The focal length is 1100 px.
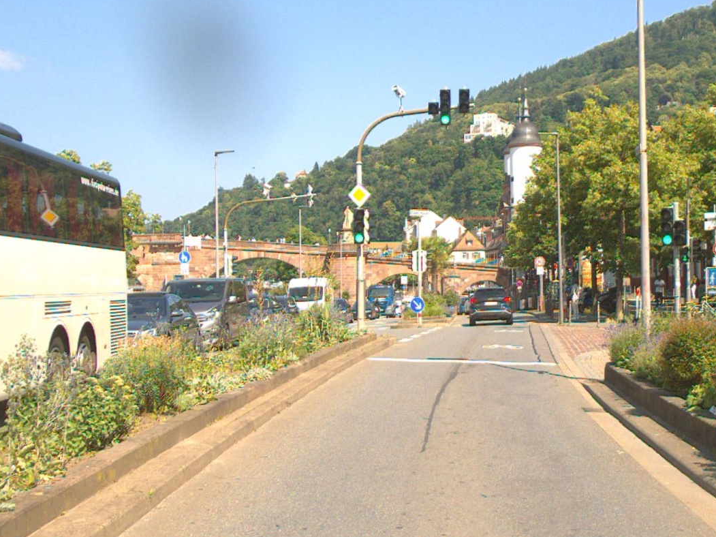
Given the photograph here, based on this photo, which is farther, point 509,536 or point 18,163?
point 18,163

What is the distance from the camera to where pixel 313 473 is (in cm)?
887

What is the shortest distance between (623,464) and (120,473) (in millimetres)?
4230

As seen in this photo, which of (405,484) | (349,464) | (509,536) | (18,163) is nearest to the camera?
(509,536)

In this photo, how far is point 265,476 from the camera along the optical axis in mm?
8723

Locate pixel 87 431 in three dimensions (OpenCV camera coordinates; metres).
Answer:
(-2.08, 1.20, 8.57)

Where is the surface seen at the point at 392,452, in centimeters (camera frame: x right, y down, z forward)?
(32, 161, 1010)

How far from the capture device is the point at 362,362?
811 inches

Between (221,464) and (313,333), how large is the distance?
11.3 meters

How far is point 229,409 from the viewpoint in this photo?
11502 millimetres

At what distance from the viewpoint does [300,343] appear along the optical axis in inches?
698

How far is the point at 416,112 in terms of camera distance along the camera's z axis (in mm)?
27222

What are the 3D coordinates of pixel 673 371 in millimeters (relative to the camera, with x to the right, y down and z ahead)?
(3515, 1093, 12108)

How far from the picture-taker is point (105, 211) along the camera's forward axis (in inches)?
745

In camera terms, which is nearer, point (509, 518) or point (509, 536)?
point (509, 536)

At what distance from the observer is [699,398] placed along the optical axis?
35.7 ft

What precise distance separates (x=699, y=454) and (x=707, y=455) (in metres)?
0.07

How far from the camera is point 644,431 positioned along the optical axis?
37.7 ft

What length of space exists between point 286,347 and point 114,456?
9.30 metres

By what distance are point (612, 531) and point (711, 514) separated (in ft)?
3.04

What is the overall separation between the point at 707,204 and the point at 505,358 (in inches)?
1045

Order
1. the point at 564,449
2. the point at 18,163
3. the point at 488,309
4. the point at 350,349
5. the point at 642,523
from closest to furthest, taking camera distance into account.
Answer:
the point at 642,523, the point at 564,449, the point at 18,163, the point at 350,349, the point at 488,309

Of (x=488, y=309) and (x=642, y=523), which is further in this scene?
(x=488, y=309)
